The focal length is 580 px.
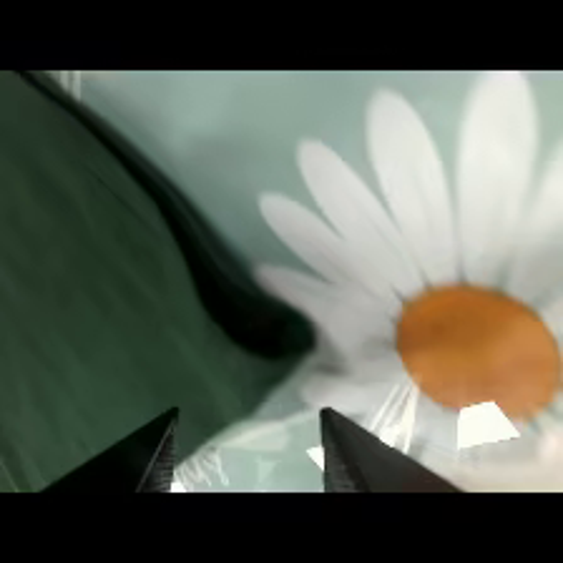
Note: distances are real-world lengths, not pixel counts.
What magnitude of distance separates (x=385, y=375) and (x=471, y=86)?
3.51 inches

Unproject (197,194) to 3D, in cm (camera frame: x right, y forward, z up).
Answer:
(-1.5, 18.1, 3.7)

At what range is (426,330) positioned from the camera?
16.0 centimetres

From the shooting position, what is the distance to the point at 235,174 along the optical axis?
0.17 metres

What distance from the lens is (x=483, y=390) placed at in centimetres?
16.0

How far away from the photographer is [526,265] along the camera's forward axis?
135 millimetres

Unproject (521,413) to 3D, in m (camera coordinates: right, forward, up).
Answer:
(0.075, 0.157, -0.027)

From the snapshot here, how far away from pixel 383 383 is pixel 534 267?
6.2cm

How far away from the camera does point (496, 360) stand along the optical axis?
0.15 metres

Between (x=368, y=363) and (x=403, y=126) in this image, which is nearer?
(x=403, y=126)

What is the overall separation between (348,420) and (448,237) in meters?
0.07

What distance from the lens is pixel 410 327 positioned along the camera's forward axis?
0.533 ft

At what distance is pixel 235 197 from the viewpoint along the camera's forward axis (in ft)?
0.57

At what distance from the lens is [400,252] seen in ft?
0.50

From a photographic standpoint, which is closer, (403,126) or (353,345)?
(403,126)

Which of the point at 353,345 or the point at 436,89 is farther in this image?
the point at 353,345

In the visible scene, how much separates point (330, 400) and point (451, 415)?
42 millimetres

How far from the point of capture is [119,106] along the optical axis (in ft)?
0.58

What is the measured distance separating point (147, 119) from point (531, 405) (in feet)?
0.45

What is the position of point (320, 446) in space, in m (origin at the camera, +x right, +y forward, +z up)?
(0.029, 0.220, -0.051)
